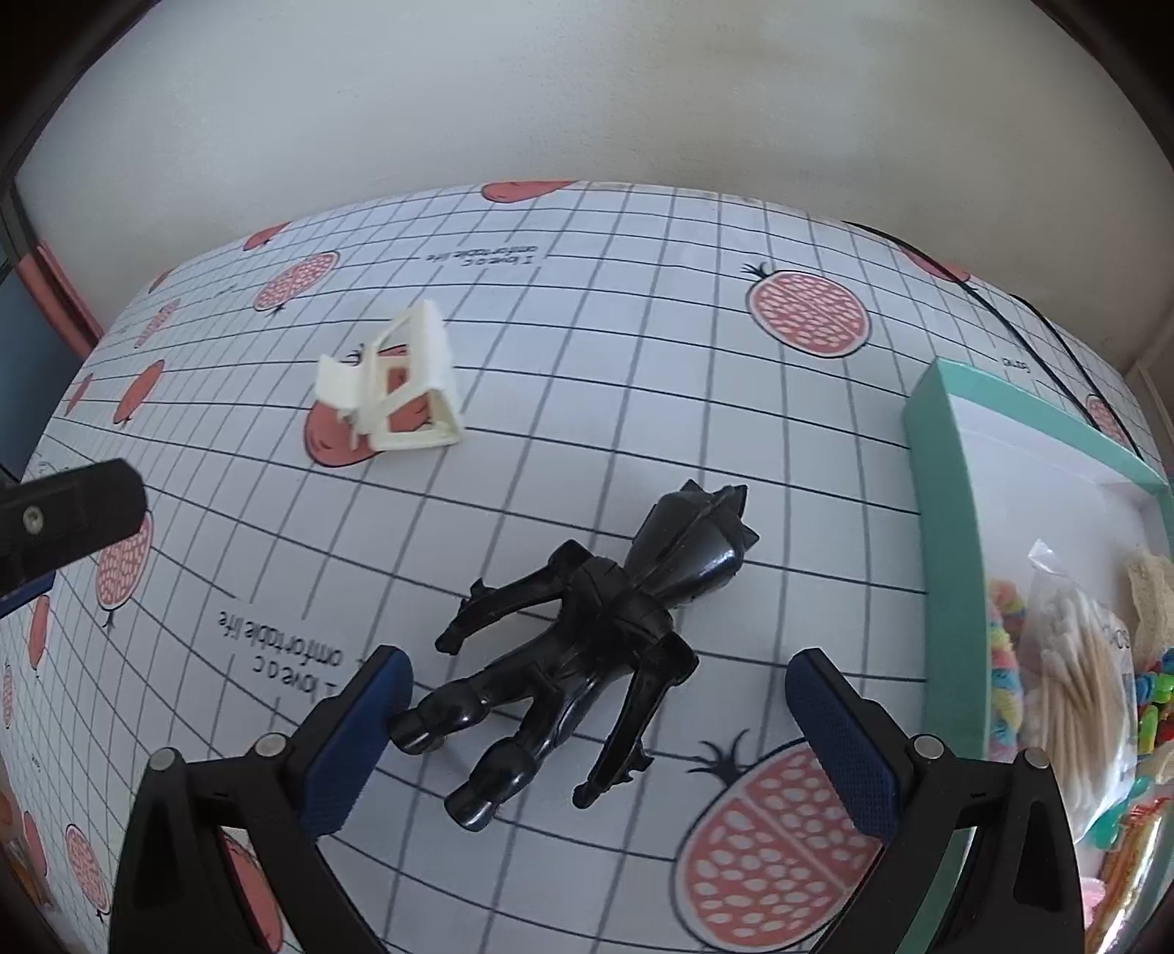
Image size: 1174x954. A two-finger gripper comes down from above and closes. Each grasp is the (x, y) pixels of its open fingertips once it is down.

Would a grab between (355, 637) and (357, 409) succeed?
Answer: No

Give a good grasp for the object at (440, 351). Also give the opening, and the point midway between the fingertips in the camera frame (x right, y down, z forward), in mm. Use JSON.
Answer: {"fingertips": [[321, 452], [487, 346]], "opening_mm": 75, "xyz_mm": [-72, -45, 153]}

